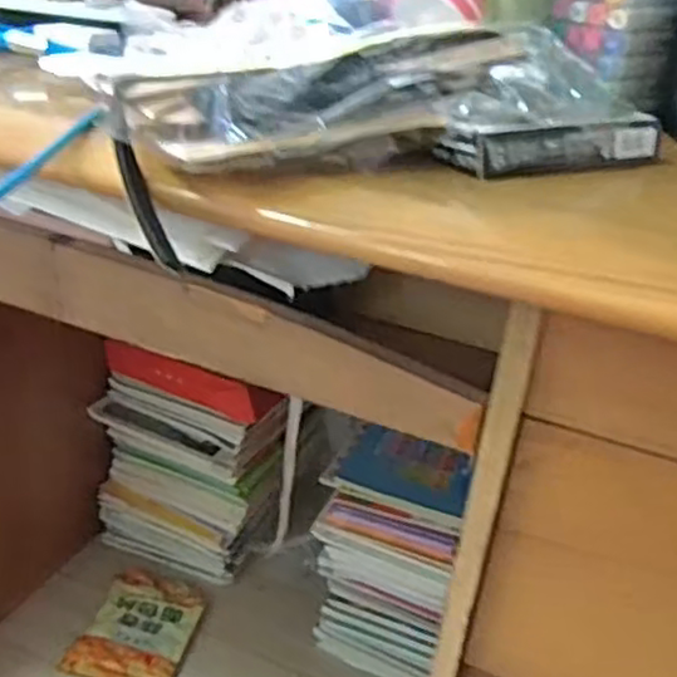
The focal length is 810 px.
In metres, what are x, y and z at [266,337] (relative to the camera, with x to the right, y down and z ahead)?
(-0.042, 0.000, 0.475)

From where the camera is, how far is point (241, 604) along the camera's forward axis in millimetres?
1141

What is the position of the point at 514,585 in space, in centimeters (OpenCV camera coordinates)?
(10.1, 14.4, 47.2)

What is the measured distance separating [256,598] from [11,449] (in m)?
0.40

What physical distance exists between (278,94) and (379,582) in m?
0.74

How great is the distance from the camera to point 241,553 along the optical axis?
45.73 inches

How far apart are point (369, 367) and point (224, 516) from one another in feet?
2.45

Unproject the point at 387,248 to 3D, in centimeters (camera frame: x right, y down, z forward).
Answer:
(2.2, -4.1, 36.9)

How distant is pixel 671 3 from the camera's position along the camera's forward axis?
0.57 metres

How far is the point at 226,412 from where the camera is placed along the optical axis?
1070mm

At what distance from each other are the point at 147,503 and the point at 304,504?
232 millimetres

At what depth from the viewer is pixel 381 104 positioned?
0.40 metres

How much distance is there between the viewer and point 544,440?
42.7 centimetres

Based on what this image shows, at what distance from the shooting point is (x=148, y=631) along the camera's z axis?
3.537 ft

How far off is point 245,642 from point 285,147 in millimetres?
877

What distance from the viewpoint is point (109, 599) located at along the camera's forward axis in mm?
1111

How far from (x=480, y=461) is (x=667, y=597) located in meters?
0.13

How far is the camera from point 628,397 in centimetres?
40.1
